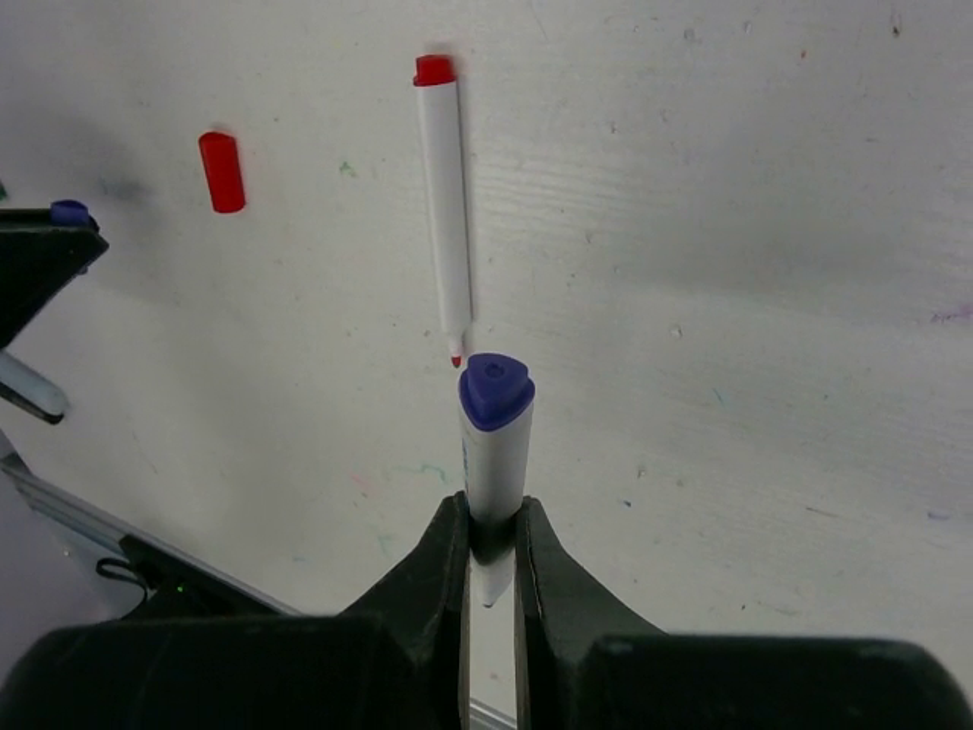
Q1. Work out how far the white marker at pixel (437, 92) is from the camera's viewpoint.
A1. 17.6cm

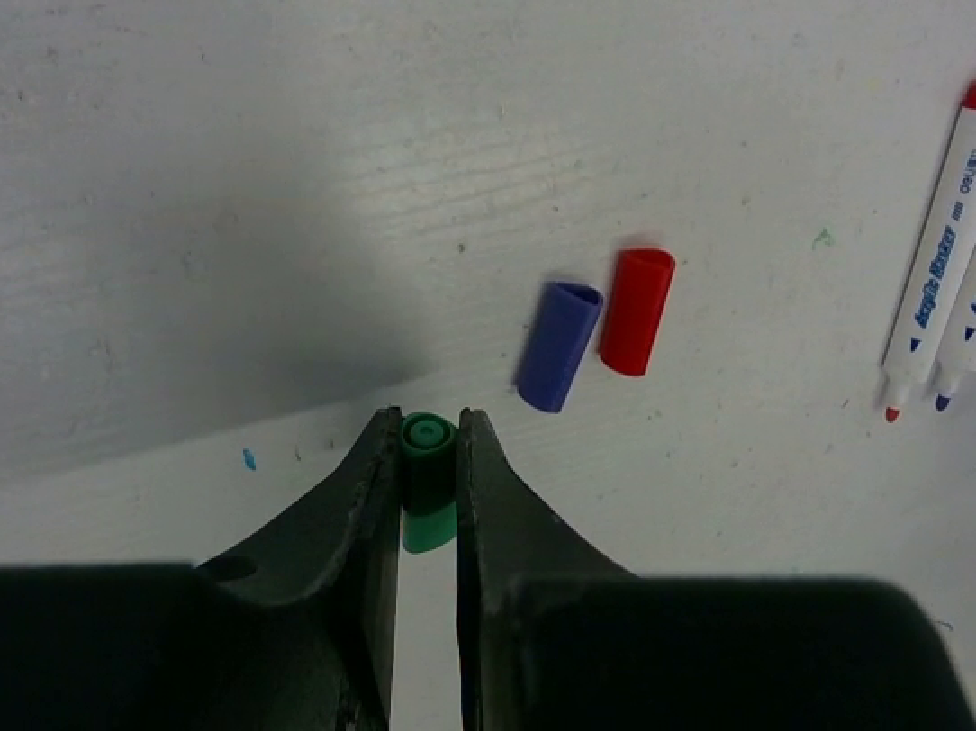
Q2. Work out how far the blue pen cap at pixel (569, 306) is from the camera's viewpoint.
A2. 15.9cm

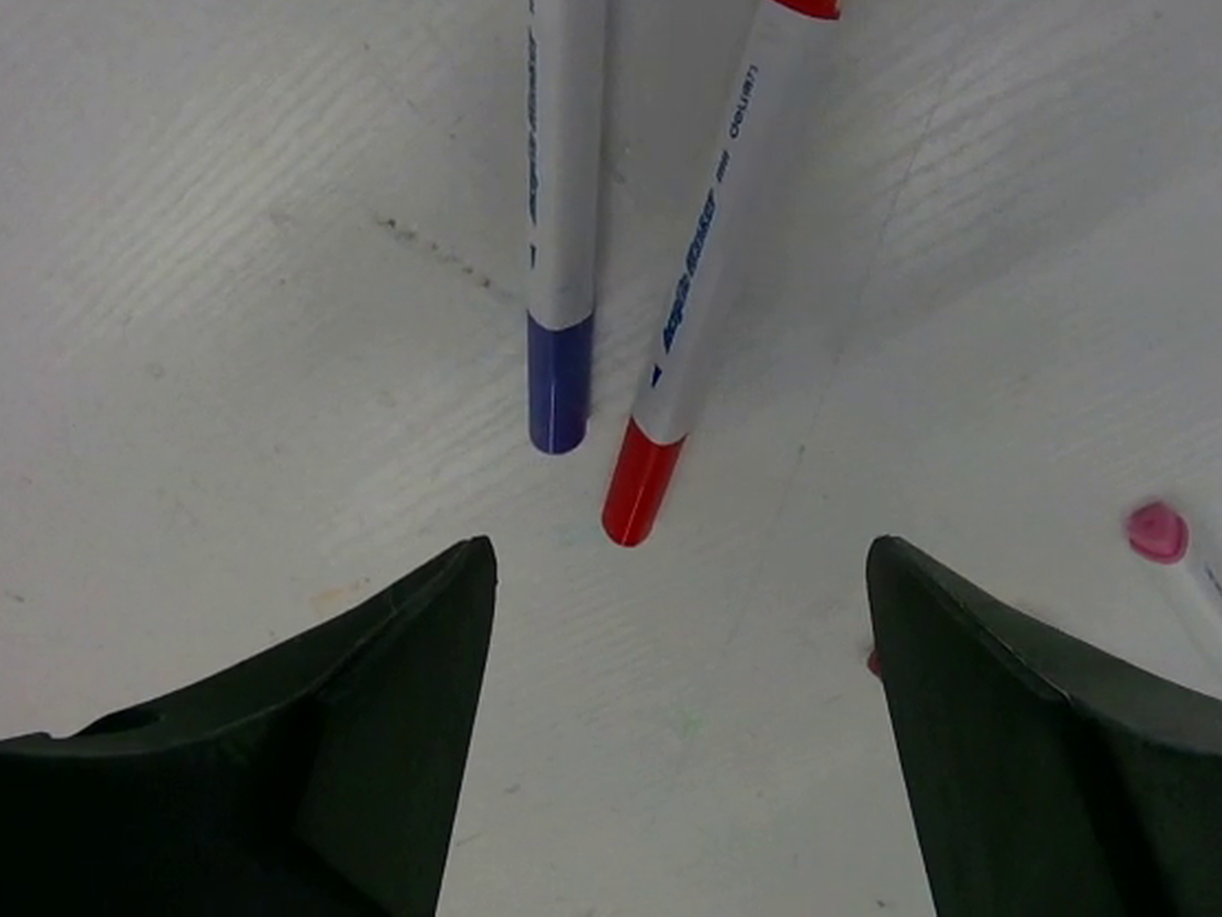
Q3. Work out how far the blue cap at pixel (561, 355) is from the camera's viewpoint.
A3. 17.2cm

